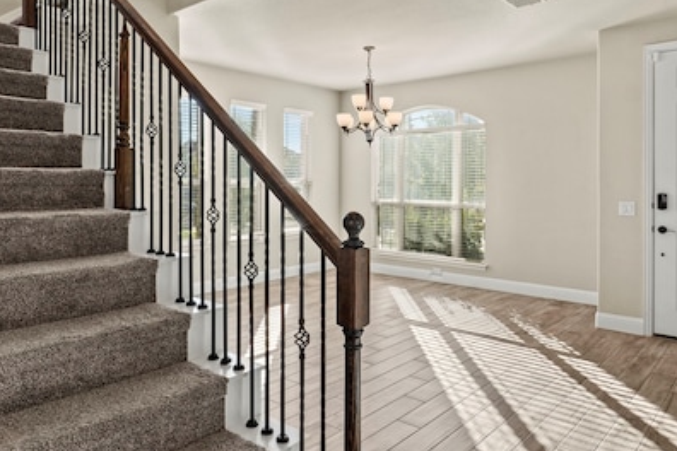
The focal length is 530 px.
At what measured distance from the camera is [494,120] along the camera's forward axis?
6.47 m

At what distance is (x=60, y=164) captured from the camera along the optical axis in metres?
2.77

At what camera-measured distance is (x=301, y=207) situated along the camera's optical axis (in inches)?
70.4

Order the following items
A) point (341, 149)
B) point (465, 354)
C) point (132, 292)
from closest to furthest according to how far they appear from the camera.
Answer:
point (132, 292) → point (465, 354) → point (341, 149)

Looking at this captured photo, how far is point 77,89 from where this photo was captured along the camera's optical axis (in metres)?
3.16

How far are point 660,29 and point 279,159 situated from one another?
462 cm

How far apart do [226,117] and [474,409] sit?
2.27 m

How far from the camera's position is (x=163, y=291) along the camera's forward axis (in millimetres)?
2337

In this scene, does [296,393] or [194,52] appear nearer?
[296,393]

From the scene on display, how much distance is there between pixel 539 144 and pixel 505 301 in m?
1.85

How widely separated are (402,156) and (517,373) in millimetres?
4182

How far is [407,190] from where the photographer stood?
7.43 metres

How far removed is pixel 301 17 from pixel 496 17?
168 centimetres

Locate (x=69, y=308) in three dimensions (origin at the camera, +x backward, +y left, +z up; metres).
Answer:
(-2.06, 1.02, -0.31)

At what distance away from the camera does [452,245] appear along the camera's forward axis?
7.03 m

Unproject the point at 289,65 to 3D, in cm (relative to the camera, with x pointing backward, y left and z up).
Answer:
(-632, 59, 195)

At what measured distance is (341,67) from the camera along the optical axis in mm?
6418

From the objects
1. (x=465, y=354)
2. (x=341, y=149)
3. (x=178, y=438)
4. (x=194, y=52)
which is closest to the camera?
(x=178, y=438)

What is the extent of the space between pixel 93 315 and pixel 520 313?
4.43 metres

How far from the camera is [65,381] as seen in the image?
6.01 feet

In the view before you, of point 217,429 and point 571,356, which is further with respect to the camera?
point 571,356

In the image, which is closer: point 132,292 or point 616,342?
point 132,292

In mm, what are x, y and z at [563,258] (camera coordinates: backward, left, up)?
(-6079, -2538, -355)
